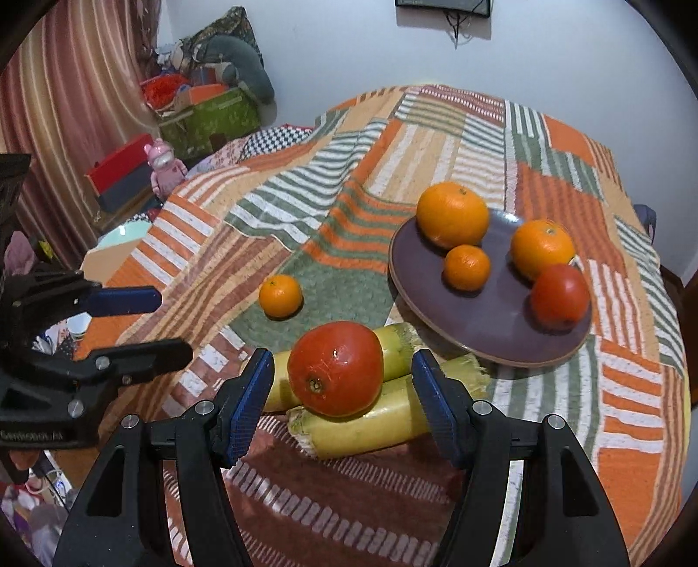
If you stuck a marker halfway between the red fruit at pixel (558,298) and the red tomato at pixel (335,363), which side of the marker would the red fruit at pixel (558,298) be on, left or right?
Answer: right
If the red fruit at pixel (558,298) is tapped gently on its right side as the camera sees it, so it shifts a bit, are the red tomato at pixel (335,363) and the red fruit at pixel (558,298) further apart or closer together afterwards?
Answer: closer together
